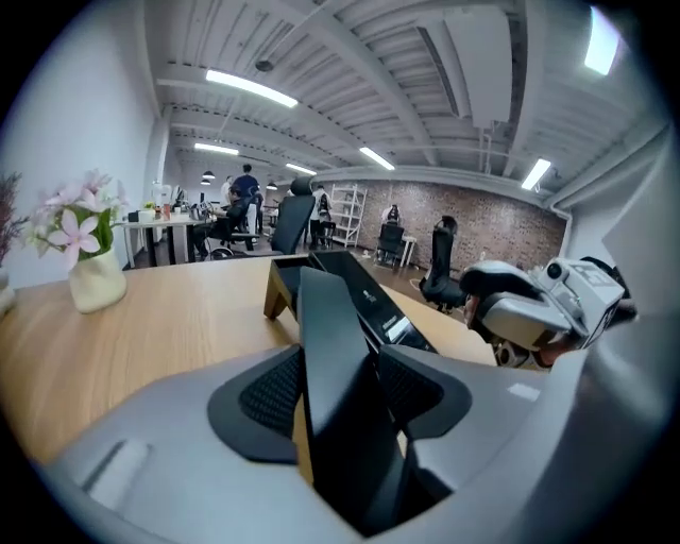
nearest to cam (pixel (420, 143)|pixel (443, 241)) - pixel (443, 241)
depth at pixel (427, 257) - 3.87 m
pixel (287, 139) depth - 3.52 m
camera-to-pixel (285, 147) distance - 3.62 m
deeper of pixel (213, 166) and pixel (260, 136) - pixel (213, 166)
